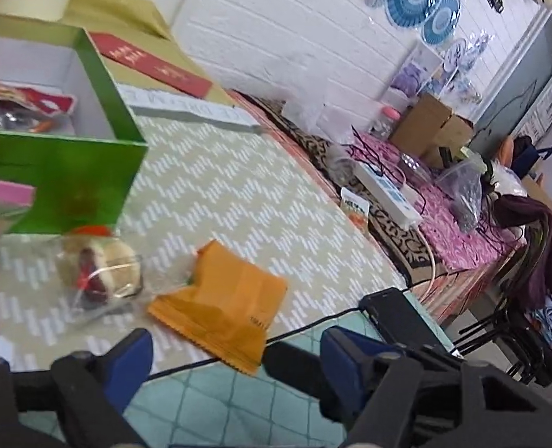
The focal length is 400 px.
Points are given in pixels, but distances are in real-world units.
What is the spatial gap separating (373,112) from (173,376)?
138.5 centimetres

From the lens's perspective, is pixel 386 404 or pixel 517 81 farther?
pixel 517 81

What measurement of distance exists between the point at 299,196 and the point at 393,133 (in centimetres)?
119.6

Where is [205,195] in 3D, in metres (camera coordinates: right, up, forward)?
(-0.060, 0.025, 0.343)

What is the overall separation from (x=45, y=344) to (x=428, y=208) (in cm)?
106.3

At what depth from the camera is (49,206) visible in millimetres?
200

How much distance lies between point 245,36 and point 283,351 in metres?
0.86

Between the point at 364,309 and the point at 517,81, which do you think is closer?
the point at 364,309

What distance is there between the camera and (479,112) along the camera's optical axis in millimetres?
1966

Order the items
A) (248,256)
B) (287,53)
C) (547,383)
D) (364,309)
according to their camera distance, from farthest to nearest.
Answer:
(547,383), (287,53), (364,309), (248,256)

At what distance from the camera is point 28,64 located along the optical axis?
306 mm

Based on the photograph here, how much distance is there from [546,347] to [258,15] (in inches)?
58.09

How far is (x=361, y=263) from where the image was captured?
1.334 ft

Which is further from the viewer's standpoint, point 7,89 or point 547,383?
point 547,383

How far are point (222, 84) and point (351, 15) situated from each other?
423 mm

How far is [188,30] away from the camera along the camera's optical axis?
2.568 feet

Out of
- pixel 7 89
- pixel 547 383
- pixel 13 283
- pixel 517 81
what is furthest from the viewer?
pixel 517 81

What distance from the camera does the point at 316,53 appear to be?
105.2 cm

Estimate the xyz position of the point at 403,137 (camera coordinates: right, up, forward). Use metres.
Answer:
(0.496, 0.336, 1.483)

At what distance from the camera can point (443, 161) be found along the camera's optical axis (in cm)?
137.3

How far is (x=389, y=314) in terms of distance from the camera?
0.34m

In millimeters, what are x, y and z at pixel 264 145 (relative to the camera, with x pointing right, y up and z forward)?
(-15, 100, 509)

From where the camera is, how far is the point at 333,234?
41.6 centimetres
